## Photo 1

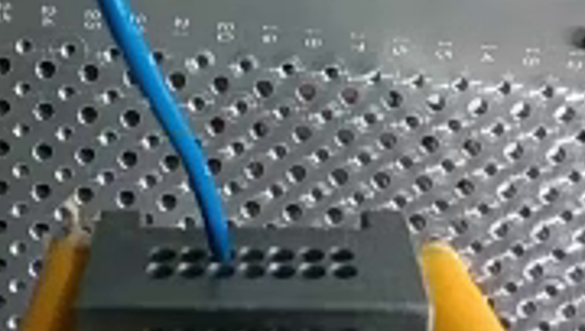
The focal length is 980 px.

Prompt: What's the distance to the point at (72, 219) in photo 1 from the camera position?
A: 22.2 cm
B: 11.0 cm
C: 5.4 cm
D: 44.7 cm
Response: D: 44.7 cm

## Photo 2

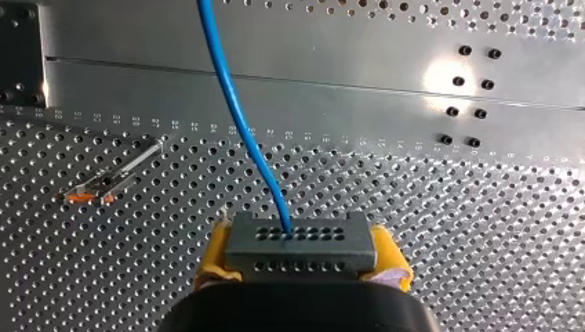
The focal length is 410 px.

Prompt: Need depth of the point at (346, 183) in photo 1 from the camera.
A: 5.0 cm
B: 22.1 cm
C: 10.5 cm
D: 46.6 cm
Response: D: 46.6 cm

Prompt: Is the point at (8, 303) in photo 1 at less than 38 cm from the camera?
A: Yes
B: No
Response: B: No

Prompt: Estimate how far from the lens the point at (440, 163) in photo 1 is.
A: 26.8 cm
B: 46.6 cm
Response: B: 46.6 cm

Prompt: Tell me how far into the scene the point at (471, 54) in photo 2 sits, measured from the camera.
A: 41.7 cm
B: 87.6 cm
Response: A: 41.7 cm

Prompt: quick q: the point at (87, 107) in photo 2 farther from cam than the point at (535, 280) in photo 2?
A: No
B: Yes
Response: A: No

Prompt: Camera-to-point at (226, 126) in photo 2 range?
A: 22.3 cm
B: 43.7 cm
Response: B: 43.7 cm

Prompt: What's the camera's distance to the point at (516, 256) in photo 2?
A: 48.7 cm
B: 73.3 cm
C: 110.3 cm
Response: A: 48.7 cm

